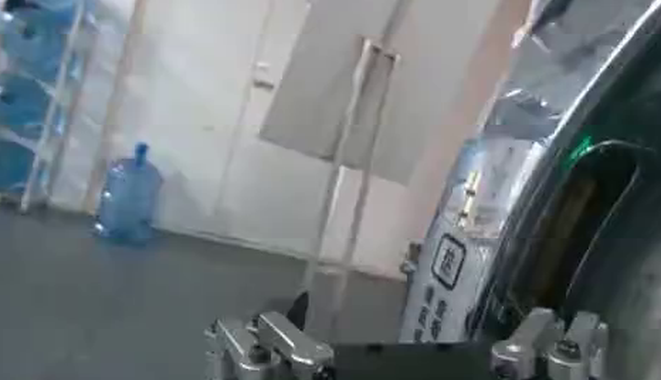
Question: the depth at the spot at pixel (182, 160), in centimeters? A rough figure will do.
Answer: 307 centimeters

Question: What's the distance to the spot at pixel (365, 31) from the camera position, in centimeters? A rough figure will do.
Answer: 136 centimeters

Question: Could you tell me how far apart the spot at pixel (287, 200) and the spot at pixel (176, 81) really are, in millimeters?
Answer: 1038 millimeters

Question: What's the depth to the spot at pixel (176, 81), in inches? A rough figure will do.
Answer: 118 inches

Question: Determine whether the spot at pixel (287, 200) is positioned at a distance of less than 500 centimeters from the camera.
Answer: yes

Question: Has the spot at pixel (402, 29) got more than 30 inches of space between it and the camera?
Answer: yes

